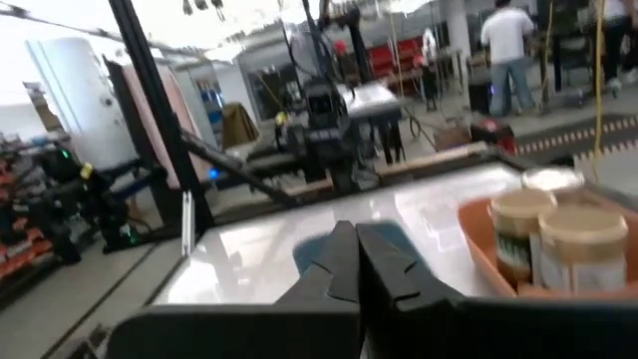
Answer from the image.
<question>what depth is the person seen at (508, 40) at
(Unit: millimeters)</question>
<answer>Around 3344 mm.</answer>
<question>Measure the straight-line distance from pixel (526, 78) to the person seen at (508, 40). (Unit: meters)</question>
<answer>I get 0.463 m.</answer>
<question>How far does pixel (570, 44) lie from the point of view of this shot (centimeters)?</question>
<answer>The camera is 348.1 cm from pixel (570, 44).</answer>
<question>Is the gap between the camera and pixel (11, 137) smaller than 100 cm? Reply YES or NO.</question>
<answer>NO</answer>
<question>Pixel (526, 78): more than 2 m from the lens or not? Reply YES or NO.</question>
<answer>YES</answer>
